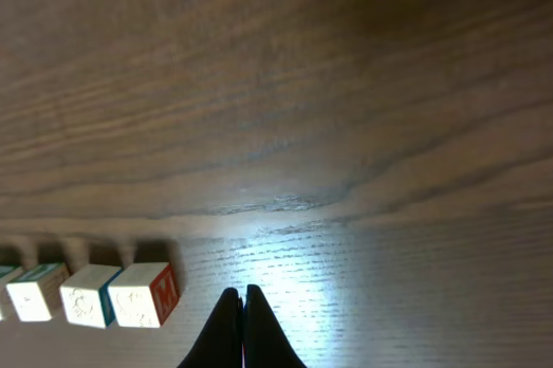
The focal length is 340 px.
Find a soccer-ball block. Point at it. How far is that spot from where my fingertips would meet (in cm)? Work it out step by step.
Where the fingertips would meet: at (235, 314), depth ≈ 9.5 cm
Soccer-ball block: at (144, 291), depth ≈ 20.5 cm
Forward = object depth − fingertip depth = 20.5 − 9.5 = 11.0 cm
Right of the fingertips ≈ -5.5 cm
Down from the fingertips ≈ 2.7 cm
Distance = √(forward² + right² + down²) = √(11.0² + (-5.5)² + 2.7²) = 12.6 cm
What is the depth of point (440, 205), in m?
0.175
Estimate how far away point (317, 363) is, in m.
0.222
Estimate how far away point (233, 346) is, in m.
0.066
